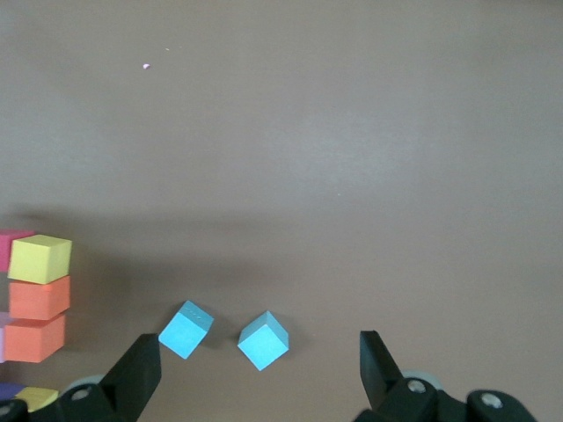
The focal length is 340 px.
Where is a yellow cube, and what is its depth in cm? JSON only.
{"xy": [40, 259], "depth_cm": 53.9}
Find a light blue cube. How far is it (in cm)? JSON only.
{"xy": [265, 340], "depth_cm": 55.8}
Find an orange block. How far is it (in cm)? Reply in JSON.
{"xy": [32, 340], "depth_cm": 54.8}
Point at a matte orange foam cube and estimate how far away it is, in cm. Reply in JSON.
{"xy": [33, 301], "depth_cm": 54.6}
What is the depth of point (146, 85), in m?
0.576
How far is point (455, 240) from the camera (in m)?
0.600
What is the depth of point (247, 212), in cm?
59.5
